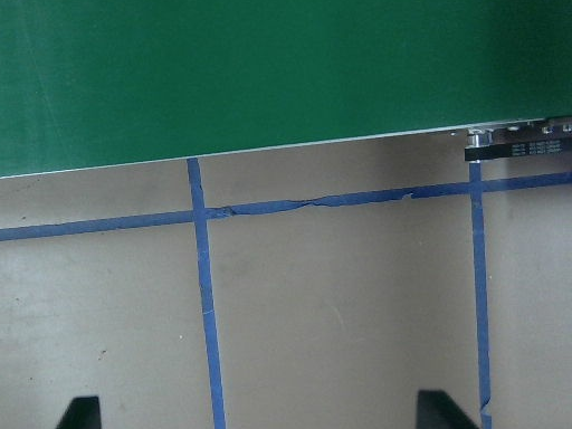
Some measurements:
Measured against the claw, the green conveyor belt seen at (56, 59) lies left.
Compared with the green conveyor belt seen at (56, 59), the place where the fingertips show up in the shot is lower.
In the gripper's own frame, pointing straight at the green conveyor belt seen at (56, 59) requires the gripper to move up.
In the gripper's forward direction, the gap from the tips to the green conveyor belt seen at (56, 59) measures 0.213 m.
